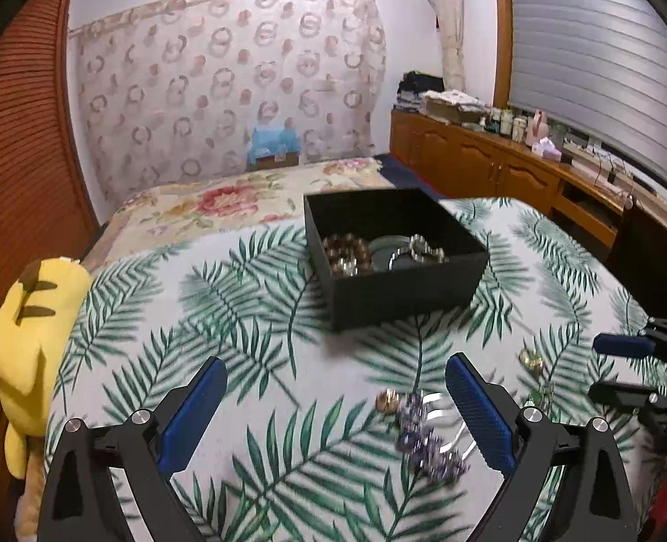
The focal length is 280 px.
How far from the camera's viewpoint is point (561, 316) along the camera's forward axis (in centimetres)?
20.8

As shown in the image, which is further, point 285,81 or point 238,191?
point 285,81

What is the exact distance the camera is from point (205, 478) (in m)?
0.116

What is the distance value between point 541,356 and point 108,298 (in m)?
0.425

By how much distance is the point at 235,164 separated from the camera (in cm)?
187.0

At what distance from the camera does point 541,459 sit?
1.71 inches

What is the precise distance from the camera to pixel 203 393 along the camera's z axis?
0.281 ft

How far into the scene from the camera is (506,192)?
48.36 inches

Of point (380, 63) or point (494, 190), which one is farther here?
point (380, 63)

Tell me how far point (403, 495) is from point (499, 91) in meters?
2.166

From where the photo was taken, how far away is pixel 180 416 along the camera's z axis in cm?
6.7

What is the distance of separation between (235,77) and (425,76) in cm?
139.4

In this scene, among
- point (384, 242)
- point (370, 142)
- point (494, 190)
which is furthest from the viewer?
point (370, 142)

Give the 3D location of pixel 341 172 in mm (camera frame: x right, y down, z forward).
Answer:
(38, -472, 1284)

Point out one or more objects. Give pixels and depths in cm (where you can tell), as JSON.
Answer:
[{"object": "black box", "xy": [396, 262]}, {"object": "yellow plush toy", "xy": [30, 334]}, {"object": "palm-leaf cloth", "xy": [229, 316], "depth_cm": 21.7}, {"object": "purple beaded hair comb", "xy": [430, 443], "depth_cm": 12.8}, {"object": "patterned curtain", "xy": [229, 90], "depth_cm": 153.6}, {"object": "floral bedspread", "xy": [229, 203], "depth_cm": 104.8}]

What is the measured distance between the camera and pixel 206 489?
111 millimetres

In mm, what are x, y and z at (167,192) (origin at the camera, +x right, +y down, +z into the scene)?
(-788, -376, 1115)

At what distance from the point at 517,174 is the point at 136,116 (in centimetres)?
237.9
